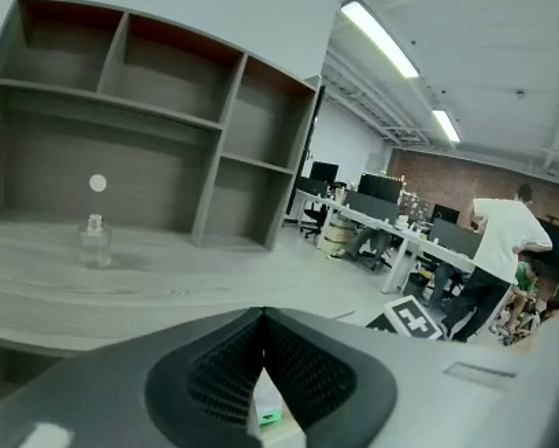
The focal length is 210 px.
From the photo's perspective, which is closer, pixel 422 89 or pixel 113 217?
pixel 113 217

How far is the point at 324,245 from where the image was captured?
320.1 cm

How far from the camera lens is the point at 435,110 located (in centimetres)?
237.5

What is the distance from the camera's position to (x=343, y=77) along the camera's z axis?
289.6cm

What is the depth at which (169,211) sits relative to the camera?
57.7 centimetres

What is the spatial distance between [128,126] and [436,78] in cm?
350.3

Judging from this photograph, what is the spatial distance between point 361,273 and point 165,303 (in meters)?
2.786

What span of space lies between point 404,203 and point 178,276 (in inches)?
101.88

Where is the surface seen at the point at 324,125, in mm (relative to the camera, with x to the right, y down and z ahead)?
(891, -1900, 3714)

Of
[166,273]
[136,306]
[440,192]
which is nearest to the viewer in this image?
[136,306]

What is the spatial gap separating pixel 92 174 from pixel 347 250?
315.4cm

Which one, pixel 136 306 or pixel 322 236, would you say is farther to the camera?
pixel 322 236

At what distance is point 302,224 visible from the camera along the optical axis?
4336mm

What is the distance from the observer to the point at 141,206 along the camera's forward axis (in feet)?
1.728

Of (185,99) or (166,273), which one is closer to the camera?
(166,273)

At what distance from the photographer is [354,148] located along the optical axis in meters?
4.349

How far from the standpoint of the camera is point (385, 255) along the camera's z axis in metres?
3.542

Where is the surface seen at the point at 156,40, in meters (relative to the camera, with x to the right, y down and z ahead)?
(-0.316, -0.483, 0.364)

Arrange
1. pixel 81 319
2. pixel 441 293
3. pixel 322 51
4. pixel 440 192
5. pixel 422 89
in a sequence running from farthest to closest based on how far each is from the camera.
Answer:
pixel 440 192
pixel 422 89
pixel 441 293
pixel 322 51
pixel 81 319

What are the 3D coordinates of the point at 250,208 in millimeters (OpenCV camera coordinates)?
(-105, -54, 728)

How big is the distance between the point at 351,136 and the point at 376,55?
214.3 cm

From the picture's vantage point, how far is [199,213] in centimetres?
53.4

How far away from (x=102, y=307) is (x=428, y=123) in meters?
5.112
